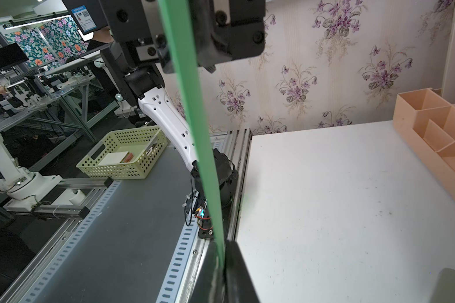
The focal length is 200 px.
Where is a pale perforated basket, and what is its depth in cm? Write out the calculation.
Location: (133, 137)
Endpoints: (87, 154), (162, 152)
Size in the image = √((162 − 87)² + (154 − 152)²) = 75 px
True size ≈ 31.5 cm
Distance from the camera = focal length × true size / size in the image = 200 × 31.5 / 75 = 84.0 cm
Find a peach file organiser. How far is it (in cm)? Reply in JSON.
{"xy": [425, 111], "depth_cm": 44.2}
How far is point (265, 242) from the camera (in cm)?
41.3
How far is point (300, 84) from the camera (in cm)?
62.5
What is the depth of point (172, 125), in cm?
43.6
